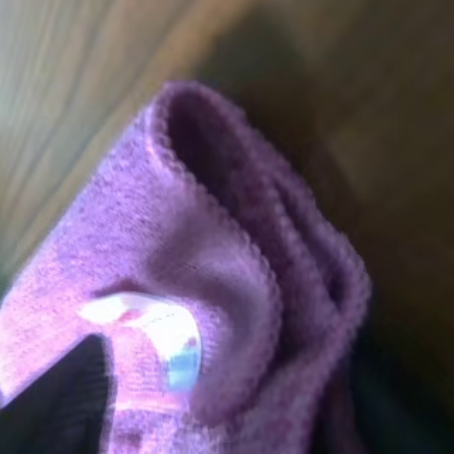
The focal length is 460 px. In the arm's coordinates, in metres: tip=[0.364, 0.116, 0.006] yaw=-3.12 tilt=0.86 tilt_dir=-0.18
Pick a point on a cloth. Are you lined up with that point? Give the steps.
Cloth: pixel (193, 229)
Going straight down, the gripper lands at: (215, 365)
Error right in the image ≈ -0.009 m
Error up in the image ≈ 0.026 m
Image right, in the arm's axes = (cos(yaw), sin(yaw)) = (cos(-3.12), sin(-3.12)) = (-1.000, -0.022)
Image up, in the arm's axes = (-sin(yaw), cos(yaw)) = (0.022, -1.000)
Move = error right × image right + error up × image up = -0.009 × (-1.000, -0.022) + 0.026 × (0.022, -1.000) = (0.010, -0.026) m
New position = tip + move = (0.364, 0.116) + (0.010, -0.026) = (0.374, 0.090) m
Length of the move = √(0.010² + (-0.026)²) = 0.028 m
Lined up (within 0.02 m)? 0.028 ≥ 0.02, so no
